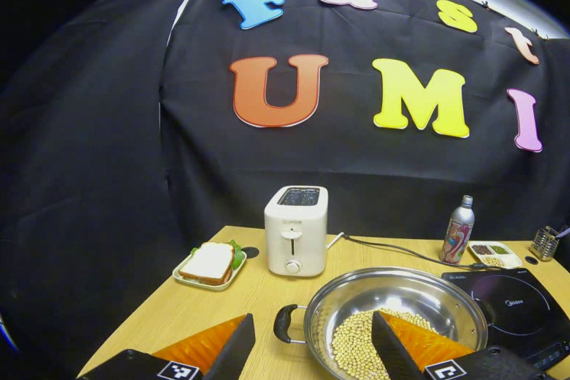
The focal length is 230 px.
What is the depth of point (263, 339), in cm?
29.7
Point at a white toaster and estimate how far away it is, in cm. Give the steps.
Location: (295, 210)
Opposite edges: (265, 231), (326, 231)
Size in the image = 326 − 265 = 61 px
Physical size ≈ 11.0 cm
Distance from the camera = focal length × physical size ÷ size in the image = 230 × 11.0 ÷ 61 = 41.5 cm
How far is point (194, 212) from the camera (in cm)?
68.9
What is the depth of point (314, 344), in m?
0.249
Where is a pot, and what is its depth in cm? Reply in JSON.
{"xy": [372, 288], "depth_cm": 35.9}
